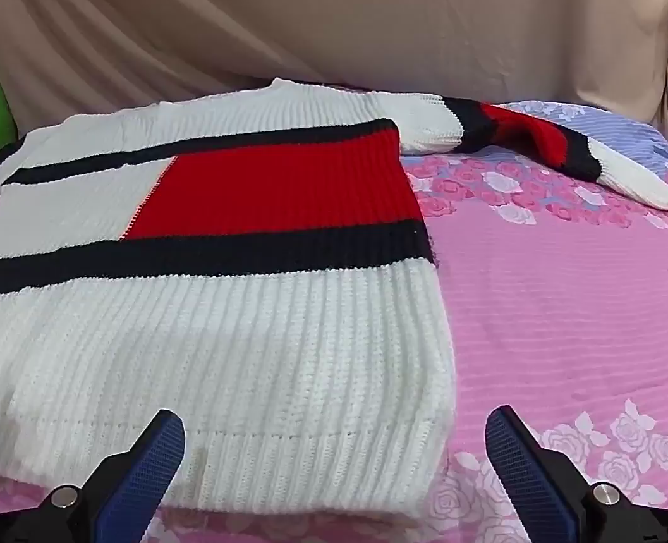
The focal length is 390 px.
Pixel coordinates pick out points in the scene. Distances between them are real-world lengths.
How far is it from the spot at pixel (572,173) over to the spot at pixel (282,500)? A rough figure will do.
Answer:
about 436 millimetres
What's the depth of the spot at pixel (572,173) in this frame? A rough figure will do.
Answer:
about 380 millimetres
Along the viewing direction, how far away is the spot at pixel (504,28)? A rough figure will do.
Answer:
about 507 millimetres
Is it the spot at pixel (449,354) or the spot at pixel (282,500) that's farther from the camera?
Answer:
the spot at pixel (449,354)
Is the spot at pixel (476,143) out past 600 millimetres from the camera? Yes or no?
Answer:
no
I'd like to know which is nearer the camera: the spot at pixel (437,187) or the spot at pixel (397,380).
Answer:
the spot at pixel (397,380)
